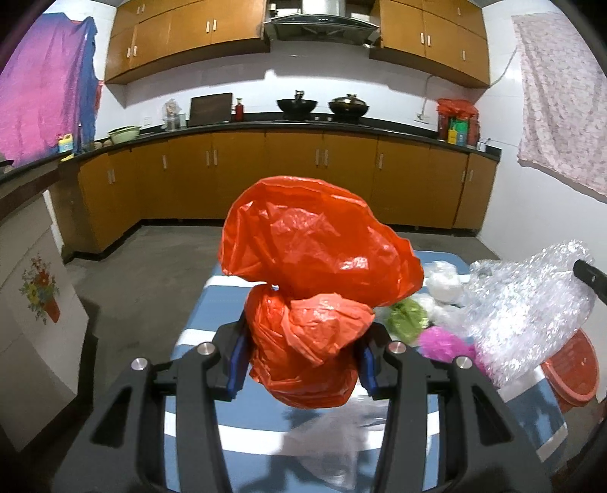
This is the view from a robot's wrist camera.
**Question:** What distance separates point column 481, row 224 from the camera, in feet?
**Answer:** 5

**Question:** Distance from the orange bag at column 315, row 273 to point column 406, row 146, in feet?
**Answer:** 5

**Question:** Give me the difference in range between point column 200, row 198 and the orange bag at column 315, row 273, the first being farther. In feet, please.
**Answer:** 5

